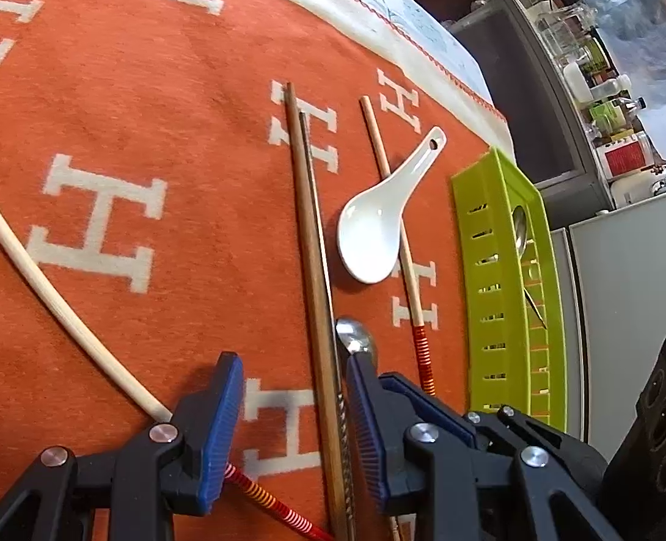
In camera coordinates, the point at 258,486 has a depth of 12.4 centimetres.
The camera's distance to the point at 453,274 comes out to 25.7 centimetres.
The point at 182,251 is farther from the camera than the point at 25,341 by 4.5 centimetres.
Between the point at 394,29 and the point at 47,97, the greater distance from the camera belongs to the point at 394,29.
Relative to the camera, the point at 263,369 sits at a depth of 14.3 centimetres.
